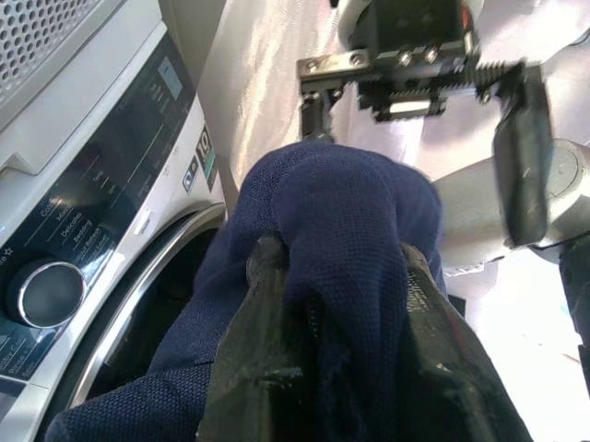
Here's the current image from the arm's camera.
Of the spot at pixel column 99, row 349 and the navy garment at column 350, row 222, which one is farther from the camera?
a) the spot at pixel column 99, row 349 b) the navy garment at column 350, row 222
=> a)
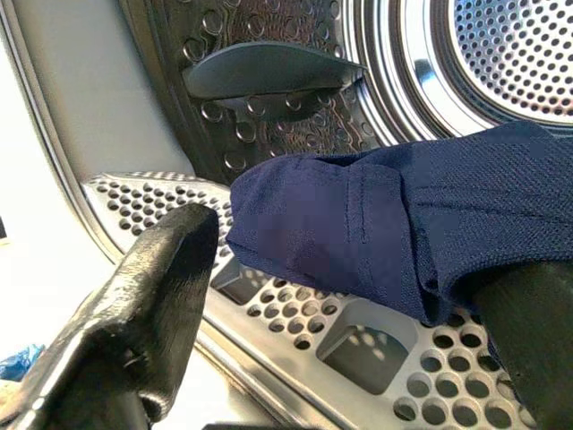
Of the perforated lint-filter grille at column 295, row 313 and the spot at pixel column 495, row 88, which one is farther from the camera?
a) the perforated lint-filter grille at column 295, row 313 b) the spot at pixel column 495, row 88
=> b)
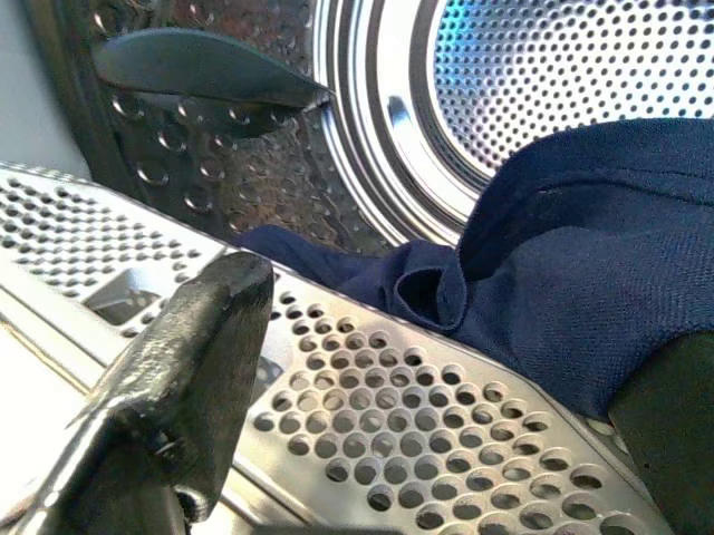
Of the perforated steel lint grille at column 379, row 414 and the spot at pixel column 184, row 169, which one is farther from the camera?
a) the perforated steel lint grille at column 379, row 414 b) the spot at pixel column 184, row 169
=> b)
